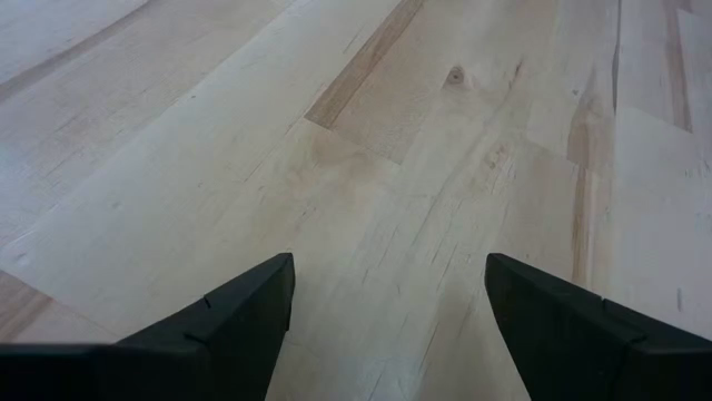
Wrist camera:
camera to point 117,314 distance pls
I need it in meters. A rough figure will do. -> 0.10 m
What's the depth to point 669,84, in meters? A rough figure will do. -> 0.21 m
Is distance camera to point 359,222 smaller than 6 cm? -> No
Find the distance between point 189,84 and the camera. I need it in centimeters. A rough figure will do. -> 15 cm
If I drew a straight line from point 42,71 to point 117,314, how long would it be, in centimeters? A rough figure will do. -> 10 cm
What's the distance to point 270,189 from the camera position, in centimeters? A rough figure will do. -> 13 cm
